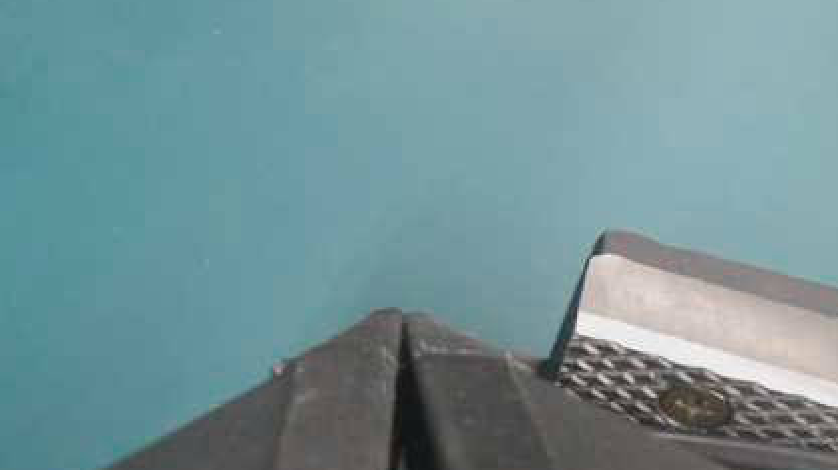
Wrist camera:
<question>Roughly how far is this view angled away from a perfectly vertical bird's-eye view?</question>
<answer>40°</answer>
